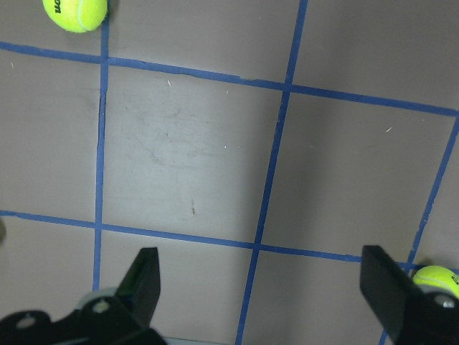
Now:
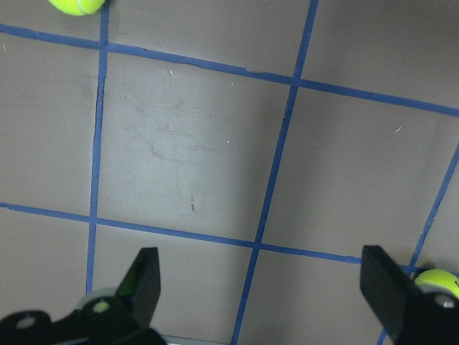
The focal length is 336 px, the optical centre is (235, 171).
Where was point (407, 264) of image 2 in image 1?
[405, 261]
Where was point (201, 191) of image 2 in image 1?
[200, 195]
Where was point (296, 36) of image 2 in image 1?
[286, 44]
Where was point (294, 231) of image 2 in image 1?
[292, 231]
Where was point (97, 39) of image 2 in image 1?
[98, 54]
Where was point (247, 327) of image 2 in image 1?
[250, 327]
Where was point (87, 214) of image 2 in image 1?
[93, 220]
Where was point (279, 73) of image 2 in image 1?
[271, 80]
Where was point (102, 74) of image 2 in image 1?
[103, 86]
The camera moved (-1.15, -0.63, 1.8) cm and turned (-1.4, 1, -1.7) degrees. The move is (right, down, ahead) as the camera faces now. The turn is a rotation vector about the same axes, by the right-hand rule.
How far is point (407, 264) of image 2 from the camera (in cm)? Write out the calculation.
Same point in image 1: (405, 261)
Lens distortion: small
Corrected for the turn = (405, 261) rotated by (1.4, -1, 1.7) degrees = (394, 256)
Disparity in x = 394 - 407 = -13 px
Pixels from centre = 394 - 235 = 159 px
Depth = (focal length * move right - pixels from centre * move ahead) / disparity = (336 * (-1.15) - 159 * 1.8) / (-13) = (-386.4 - 286.2) / (-13) = -672.6 / (-13) = 51.7 cm
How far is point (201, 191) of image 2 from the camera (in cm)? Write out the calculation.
Same point in image 1: (200, 195)
Lens distortion: small
Corrected for the turn = (200, 195) rotated by (1.4, -1, 1.7) degrees = (194, 186)
Disparity in x = 194 - 201 = -7 px, too small to triangulate
Depth ≈ 46.8 cm
